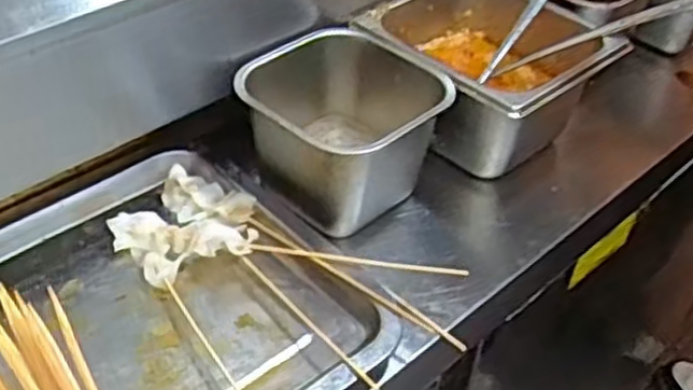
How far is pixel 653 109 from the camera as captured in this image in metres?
0.804

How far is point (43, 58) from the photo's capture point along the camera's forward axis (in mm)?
666

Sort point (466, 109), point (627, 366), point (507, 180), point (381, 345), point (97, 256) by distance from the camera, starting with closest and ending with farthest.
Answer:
point (381, 345) → point (97, 256) → point (466, 109) → point (507, 180) → point (627, 366)

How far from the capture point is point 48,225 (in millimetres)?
573

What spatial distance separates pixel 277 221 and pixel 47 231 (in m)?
0.165

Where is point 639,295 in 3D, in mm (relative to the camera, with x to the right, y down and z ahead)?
(480, 165, 1342)

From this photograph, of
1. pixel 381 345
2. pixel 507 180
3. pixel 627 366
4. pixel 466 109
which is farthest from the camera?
pixel 627 366

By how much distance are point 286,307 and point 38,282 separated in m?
0.170

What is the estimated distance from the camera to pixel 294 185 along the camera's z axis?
600 mm

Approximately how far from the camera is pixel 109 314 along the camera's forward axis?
529mm

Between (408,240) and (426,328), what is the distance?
9.7 cm

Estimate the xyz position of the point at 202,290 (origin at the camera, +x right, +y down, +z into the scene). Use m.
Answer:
(-0.098, 0.065, 0.549)

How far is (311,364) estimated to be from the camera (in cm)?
51.3

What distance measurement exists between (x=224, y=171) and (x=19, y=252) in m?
0.159

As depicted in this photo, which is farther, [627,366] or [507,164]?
[627,366]

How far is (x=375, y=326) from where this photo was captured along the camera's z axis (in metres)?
0.518

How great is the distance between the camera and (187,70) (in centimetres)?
62.3

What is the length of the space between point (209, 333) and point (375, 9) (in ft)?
0.991

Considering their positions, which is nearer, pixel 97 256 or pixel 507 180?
pixel 97 256

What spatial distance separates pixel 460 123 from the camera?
63.3 centimetres

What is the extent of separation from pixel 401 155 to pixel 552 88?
0.377 ft

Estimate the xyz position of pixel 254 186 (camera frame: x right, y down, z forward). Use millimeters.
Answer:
(-69, -6, 602)

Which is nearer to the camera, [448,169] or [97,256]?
[97,256]
